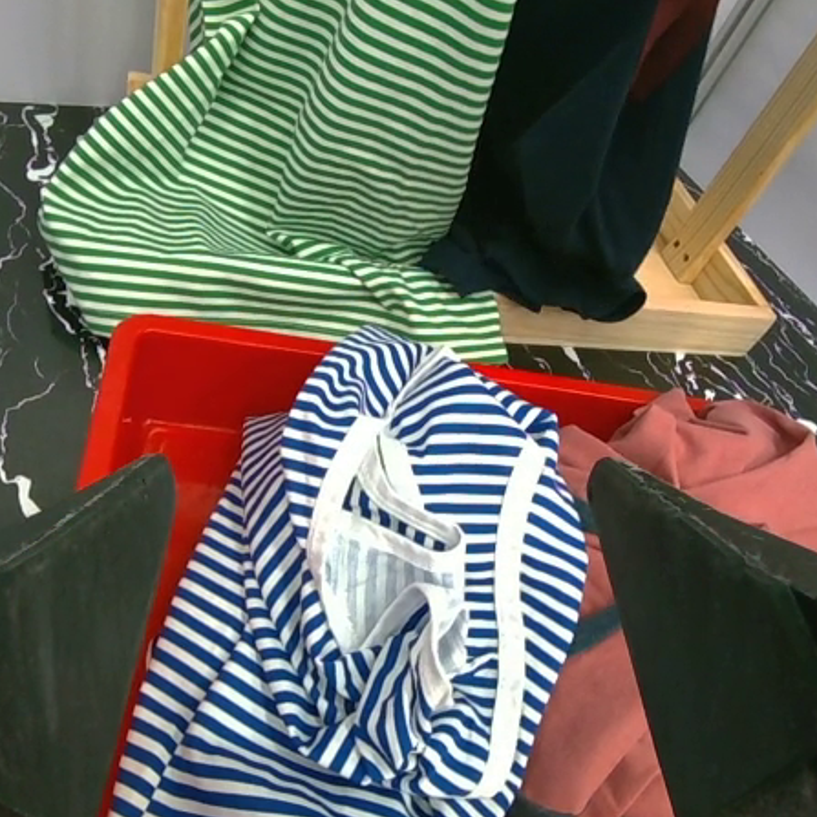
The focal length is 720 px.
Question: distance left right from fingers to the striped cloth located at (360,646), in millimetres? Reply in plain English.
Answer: The left/right gap between the gripper fingers and the striped cloth located at (360,646) measures 15 millimetres to the left.

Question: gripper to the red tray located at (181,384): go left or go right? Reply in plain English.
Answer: For alignment with the red tray located at (181,384), the direction of travel is left.

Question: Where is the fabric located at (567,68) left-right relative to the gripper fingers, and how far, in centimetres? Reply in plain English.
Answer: The TCP must translate sideways to align with the fabric located at (567,68), by 9.5 centimetres to the right.

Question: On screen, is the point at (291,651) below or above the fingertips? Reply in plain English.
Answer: The point at (291,651) appears below the fingertips in the picture.

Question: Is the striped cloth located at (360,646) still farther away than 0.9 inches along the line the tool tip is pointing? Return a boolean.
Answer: True

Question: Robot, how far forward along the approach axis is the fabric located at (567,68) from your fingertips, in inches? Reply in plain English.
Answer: In the pointing direction, the distance still to close between the jaws and the fabric located at (567,68) is 12.3 inches.

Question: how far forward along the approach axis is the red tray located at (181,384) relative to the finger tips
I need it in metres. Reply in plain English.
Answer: The fingertips would come level with the red tray located at (181,384) after a forward move of 0.187 metres.

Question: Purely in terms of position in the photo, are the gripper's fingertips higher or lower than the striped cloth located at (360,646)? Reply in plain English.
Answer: In the photo, the gripper's fingertips appear higher than the striped cloth located at (360,646).

